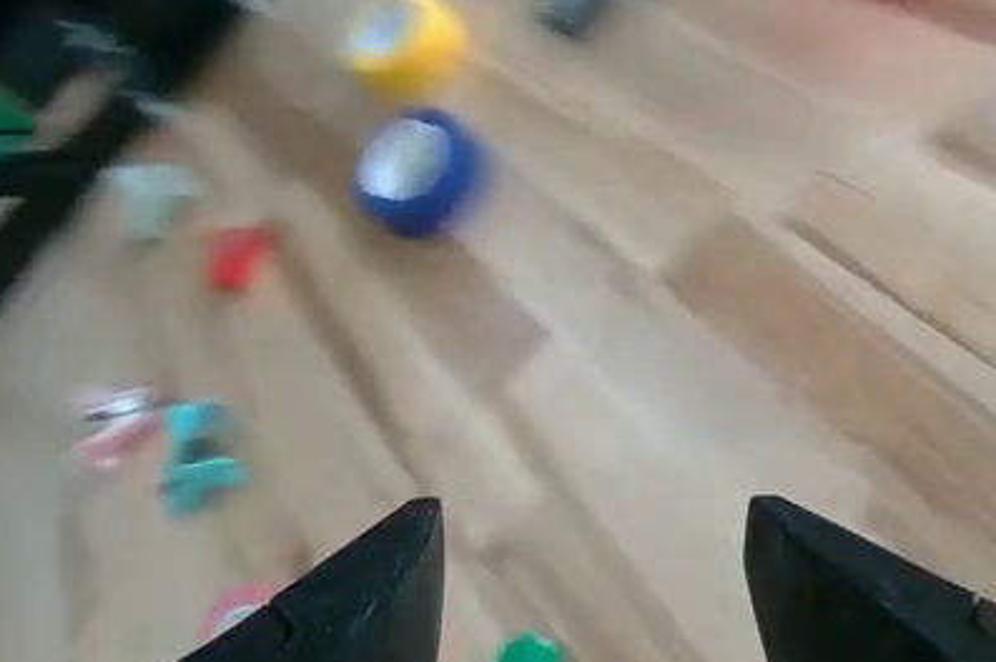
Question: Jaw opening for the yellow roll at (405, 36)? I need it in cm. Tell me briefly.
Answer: roughly 6.0 cm

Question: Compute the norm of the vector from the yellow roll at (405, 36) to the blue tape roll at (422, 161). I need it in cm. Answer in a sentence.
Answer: I'd say 9.7 cm.

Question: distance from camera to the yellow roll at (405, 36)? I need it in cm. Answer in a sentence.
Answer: The depth is 43.5 cm.

